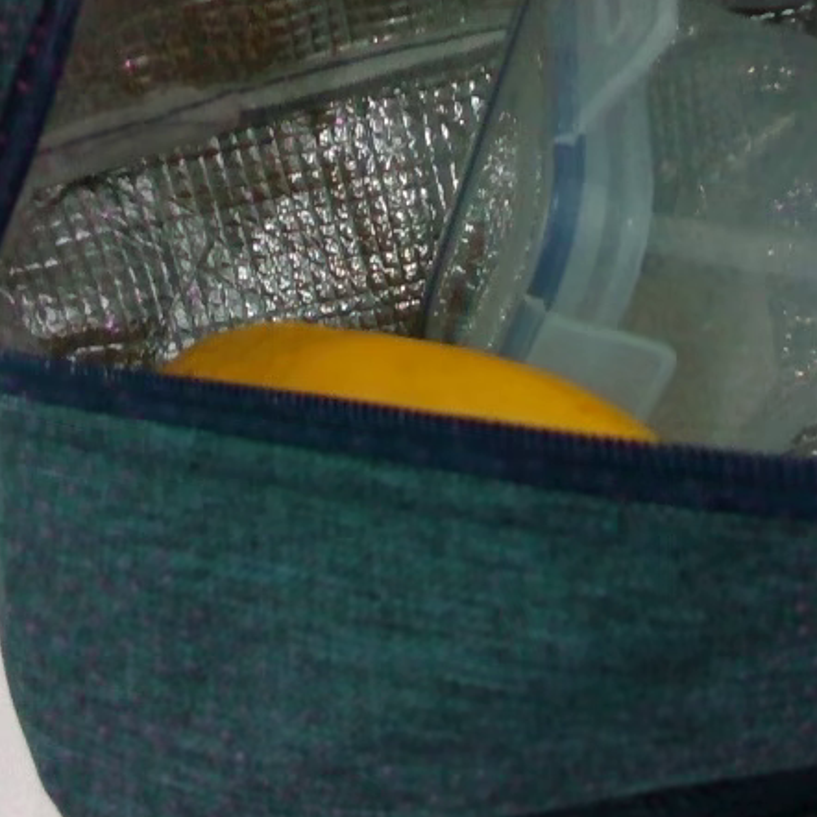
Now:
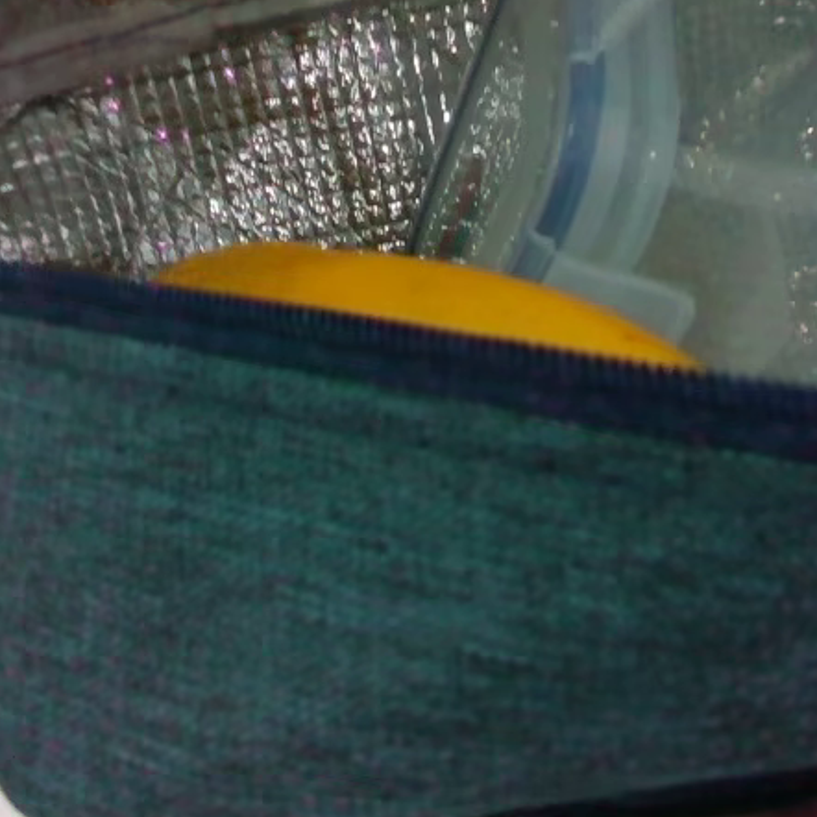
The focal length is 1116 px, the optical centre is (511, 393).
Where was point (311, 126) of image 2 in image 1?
[331, 197]
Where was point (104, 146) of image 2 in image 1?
[140, 221]
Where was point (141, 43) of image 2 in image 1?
[173, 127]
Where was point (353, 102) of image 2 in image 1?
[369, 173]
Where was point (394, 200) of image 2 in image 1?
[409, 262]
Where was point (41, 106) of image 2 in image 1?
[81, 186]
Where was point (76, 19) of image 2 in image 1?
[113, 107]
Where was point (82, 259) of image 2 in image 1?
[121, 326]
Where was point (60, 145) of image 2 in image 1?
[99, 221]
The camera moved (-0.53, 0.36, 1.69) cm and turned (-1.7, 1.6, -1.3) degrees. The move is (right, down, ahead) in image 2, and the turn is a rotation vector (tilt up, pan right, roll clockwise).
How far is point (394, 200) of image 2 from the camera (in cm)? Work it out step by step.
Match in image 1: (409, 262)
Lens distortion: small
Without the rotation = (409, 262) rotated by (1.7, -1.6, 1.3) degrees = (380, 225)
Shift in y = 225 - 200 = 25 px
Pixels from centre = 225 - 393 = -168 px
Depth = (focal length * move down - pixels from centre * move ahead) / shift = (1116 * 0.36 - (-168) * 1.69) / 25 = (401.76 - (-283.92)) / 25 = 685.68 / 25 = 27.4 cm
